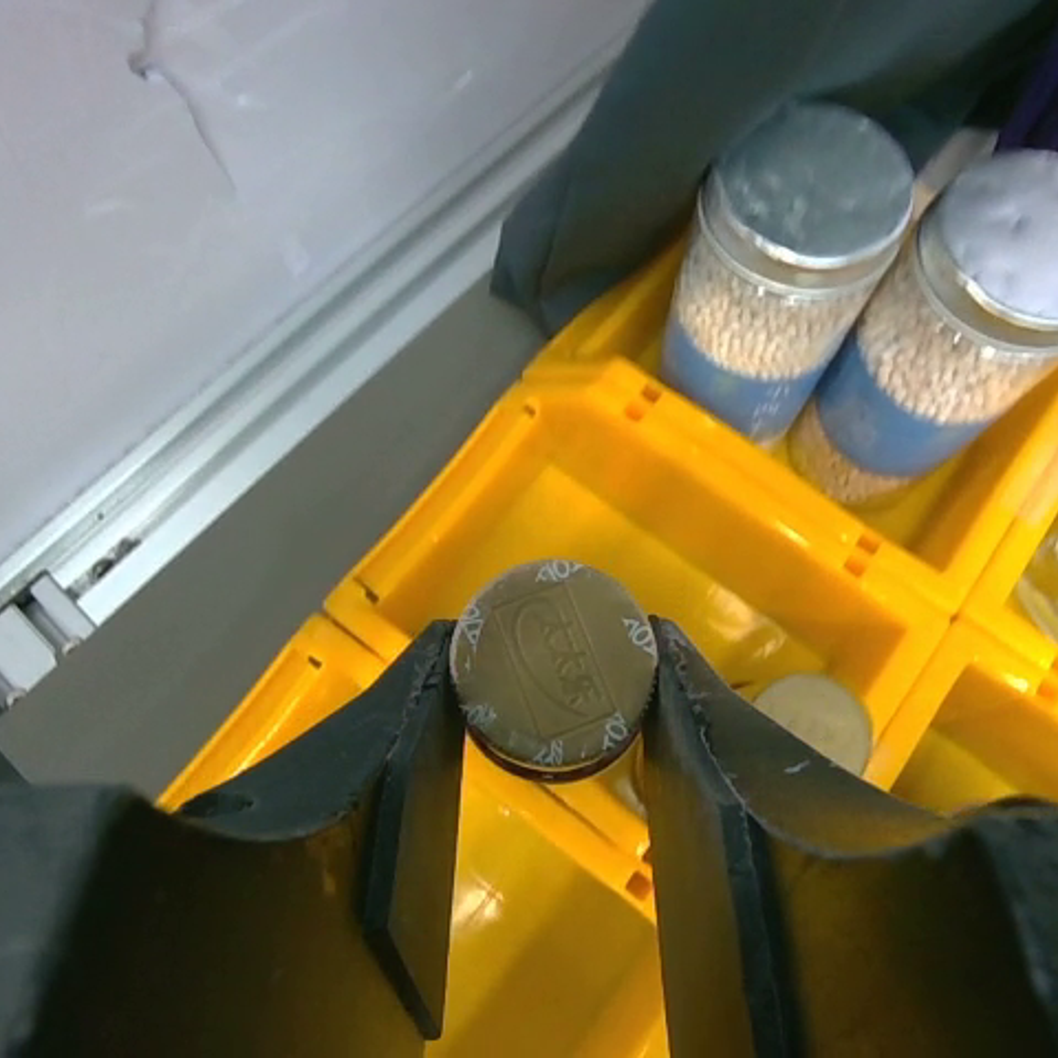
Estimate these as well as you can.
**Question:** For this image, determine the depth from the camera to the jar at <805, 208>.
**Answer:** ~9.1 inches.

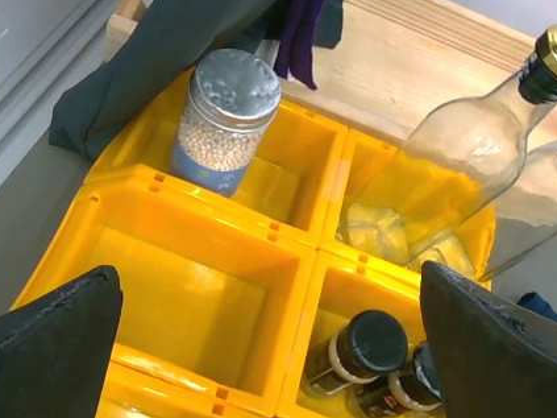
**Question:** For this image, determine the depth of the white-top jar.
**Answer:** ~12.5 inches.

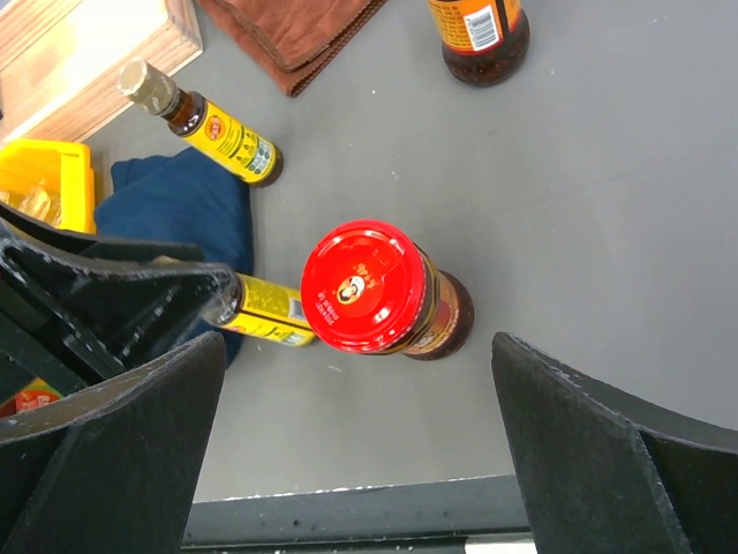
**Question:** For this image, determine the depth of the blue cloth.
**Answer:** ~17.2 inches.

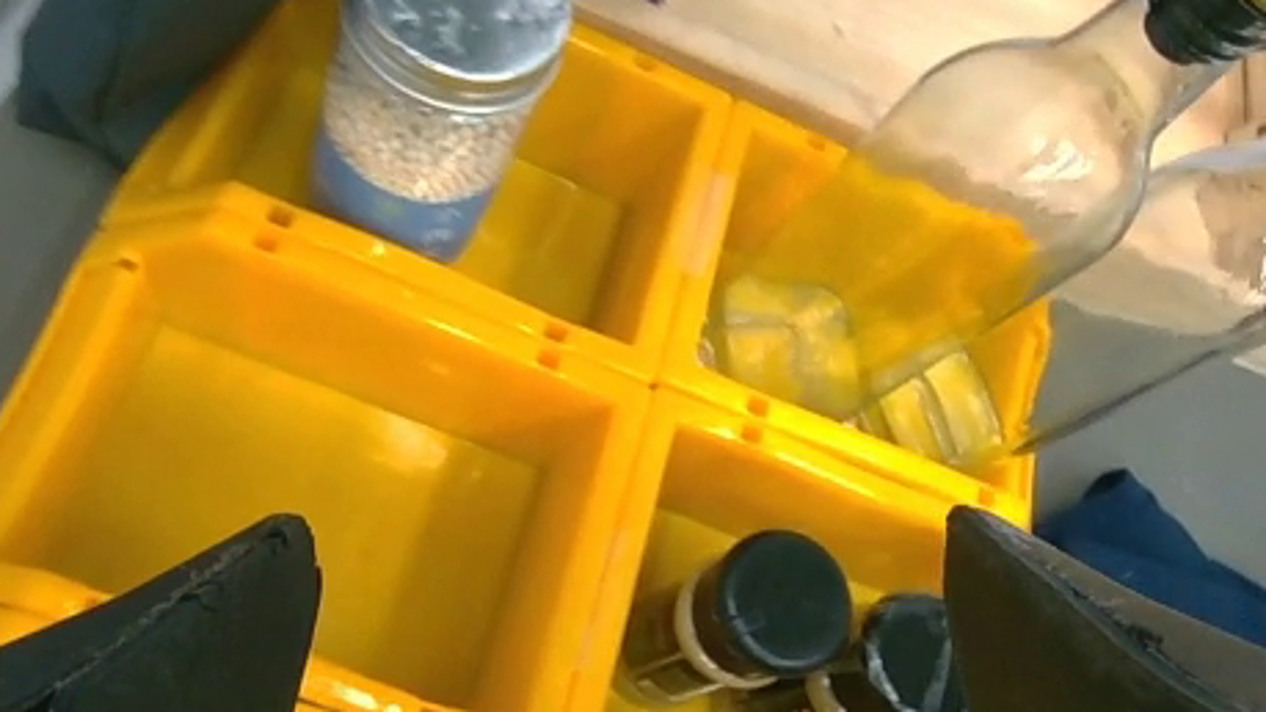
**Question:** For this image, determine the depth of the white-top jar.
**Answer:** ~10.5 inches.

